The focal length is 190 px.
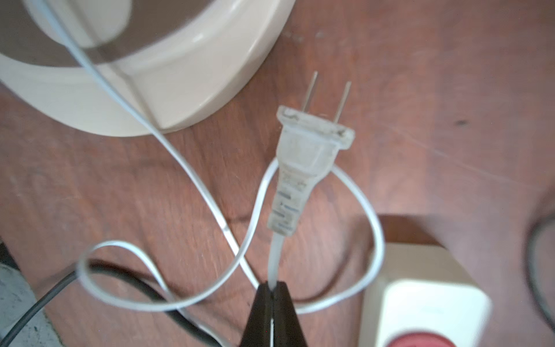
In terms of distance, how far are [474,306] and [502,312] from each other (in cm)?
5.9

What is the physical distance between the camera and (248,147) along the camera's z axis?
0.121 metres

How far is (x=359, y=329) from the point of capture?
0.146 metres

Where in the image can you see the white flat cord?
(274, 255)

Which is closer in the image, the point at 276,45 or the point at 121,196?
the point at 276,45

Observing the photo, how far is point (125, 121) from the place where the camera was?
111 mm

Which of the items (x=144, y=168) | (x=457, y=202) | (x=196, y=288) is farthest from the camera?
(x=196, y=288)

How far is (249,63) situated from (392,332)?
0.151m

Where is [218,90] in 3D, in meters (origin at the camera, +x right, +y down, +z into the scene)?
(-0.027, -0.041, 0.097)

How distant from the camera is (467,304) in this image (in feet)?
0.302

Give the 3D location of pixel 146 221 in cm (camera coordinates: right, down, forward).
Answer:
(-10.2, 3.2, 15.6)

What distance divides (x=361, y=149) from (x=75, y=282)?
0.951 feet

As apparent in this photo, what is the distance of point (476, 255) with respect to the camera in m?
0.113

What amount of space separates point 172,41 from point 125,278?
0.187 m

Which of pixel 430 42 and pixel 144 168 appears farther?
pixel 144 168

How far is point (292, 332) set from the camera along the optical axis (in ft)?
0.208

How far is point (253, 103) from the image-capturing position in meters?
0.113

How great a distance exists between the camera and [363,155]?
109 mm
